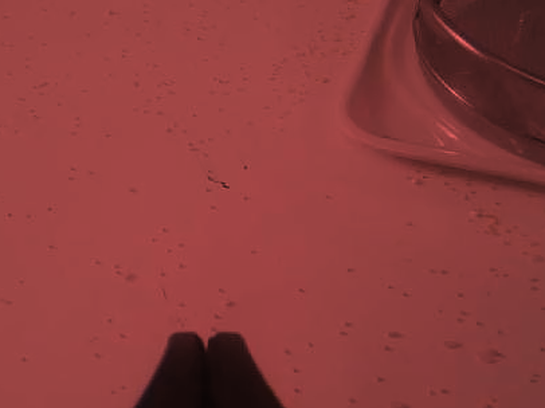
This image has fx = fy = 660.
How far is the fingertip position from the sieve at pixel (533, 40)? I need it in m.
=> 0.316 metres.
